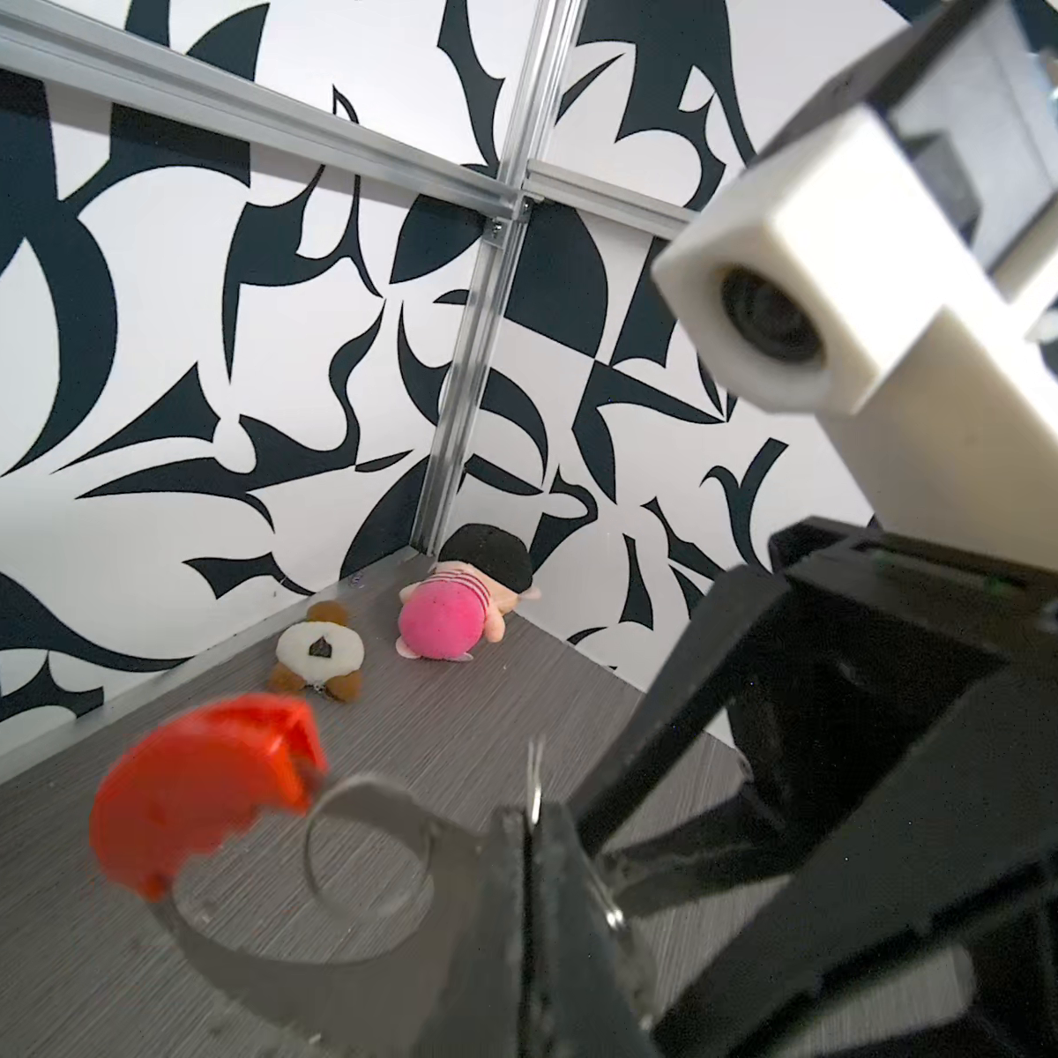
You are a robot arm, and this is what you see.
Which way, left or right, should you tell someone standing behind the camera and facing the same way to turn so the brown-white plush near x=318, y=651 is straight ahead?
[a] left
[b] right
[a] left
Was the camera aimed too far right to have the brown-white plush centred?
[a] no
[b] yes
[b] yes
